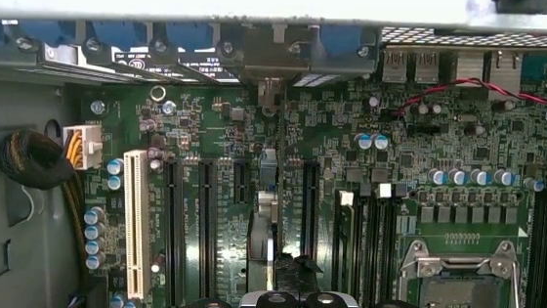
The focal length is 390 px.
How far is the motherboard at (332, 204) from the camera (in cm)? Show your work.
Actual size ≈ 27.4 cm
Endpoints: (86, 197), (534, 210)
Apparent size = sqrt((534 - 86)^2 + (210 - 197)^2) = 448 px
Depth = focal length * actual size / apparent size = 390 * 27.4 / 448 = 23.9 cm
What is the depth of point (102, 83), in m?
0.212
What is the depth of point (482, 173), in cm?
22.8
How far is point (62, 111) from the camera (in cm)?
21.4
